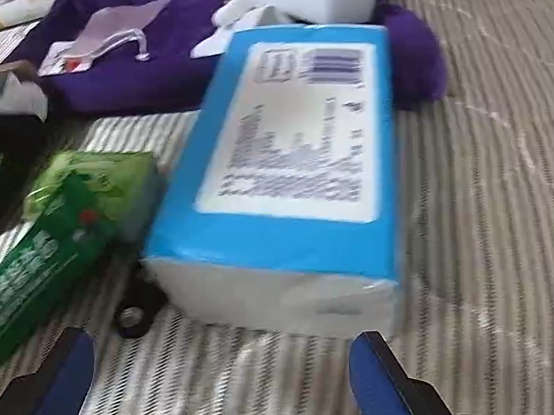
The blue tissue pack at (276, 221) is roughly 9 centimetres across.
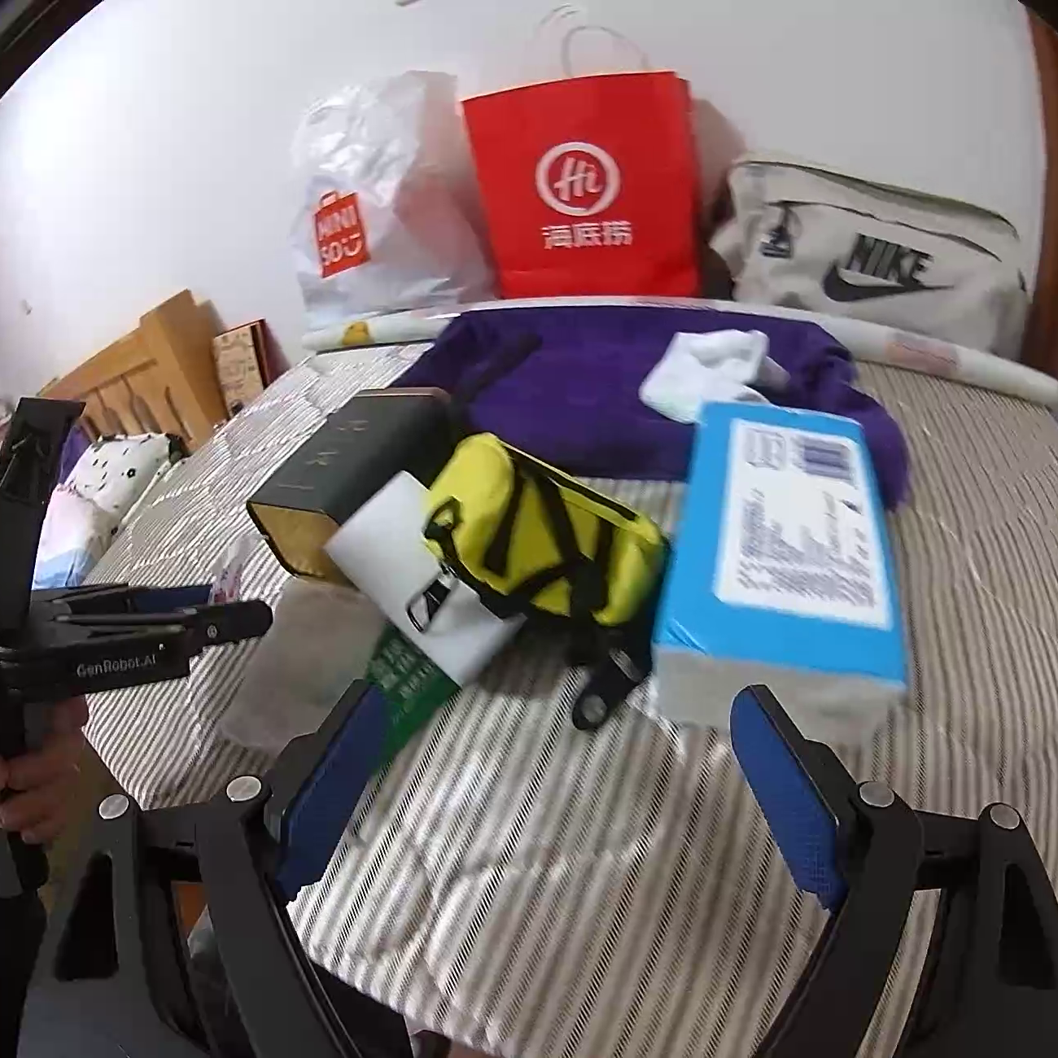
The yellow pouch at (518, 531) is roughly 10 centimetres across.
